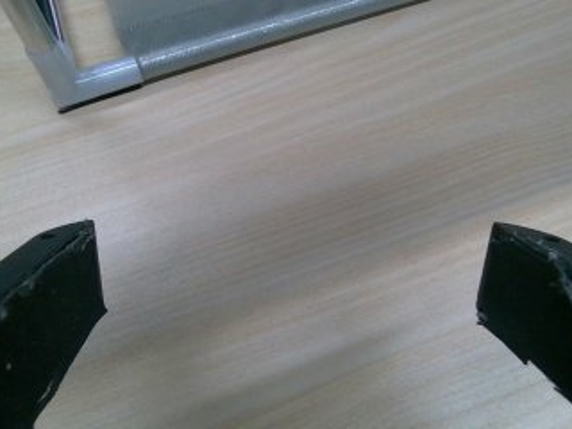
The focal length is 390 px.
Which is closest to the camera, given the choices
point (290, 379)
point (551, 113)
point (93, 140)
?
point (290, 379)

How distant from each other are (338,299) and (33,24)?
133mm

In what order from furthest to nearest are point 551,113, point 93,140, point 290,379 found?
point 551,113 → point 93,140 → point 290,379

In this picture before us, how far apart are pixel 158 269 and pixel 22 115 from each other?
8.9 centimetres

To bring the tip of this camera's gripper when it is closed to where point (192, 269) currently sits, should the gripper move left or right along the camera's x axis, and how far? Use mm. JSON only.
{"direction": "left", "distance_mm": 32}

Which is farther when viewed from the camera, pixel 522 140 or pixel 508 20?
pixel 508 20

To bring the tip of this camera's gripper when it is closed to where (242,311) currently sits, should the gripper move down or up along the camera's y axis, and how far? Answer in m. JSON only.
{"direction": "down", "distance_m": 0.024}

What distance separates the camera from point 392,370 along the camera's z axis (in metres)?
0.123

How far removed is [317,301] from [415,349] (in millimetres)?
34

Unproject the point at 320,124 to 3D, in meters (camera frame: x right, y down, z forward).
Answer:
(0.014, -0.036, 0.156)

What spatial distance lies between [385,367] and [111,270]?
0.309ft

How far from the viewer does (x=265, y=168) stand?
147mm

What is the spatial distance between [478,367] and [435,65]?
12.2 centimetres

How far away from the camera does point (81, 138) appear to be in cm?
14.6

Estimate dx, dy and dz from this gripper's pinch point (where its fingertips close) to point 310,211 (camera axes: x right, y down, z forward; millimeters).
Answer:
(8, -8, 27)

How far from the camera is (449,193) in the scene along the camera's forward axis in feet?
0.487

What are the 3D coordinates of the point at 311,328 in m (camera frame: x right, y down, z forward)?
(0.008, 0.036, 0.126)

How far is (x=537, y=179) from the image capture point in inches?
6.04

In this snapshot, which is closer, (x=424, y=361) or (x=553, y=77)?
(x=424, y=361)

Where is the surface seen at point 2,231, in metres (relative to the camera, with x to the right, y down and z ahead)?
(-0.101, 0.006, 0.129)

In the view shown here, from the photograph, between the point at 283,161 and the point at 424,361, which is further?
the point at 283,161

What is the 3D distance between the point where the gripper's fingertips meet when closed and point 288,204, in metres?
0.030

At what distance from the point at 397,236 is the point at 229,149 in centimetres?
7.0

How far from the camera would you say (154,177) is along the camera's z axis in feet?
0.465

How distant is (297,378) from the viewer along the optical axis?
119mm

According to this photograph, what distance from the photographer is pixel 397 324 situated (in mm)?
128

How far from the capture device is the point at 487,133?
0.526 feet
